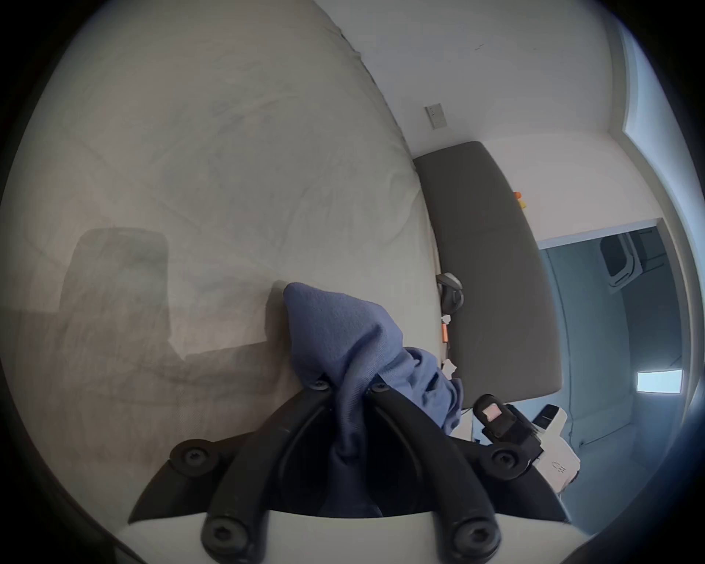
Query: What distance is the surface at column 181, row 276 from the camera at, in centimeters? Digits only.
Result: 6.8
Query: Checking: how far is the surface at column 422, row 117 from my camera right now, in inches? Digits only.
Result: 38.3
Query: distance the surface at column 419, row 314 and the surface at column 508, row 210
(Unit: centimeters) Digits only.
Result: 83.7
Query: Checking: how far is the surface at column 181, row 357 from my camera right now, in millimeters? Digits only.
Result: 62
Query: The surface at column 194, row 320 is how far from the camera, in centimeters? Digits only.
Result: 7.1
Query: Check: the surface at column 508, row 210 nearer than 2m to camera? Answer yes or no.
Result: Yes
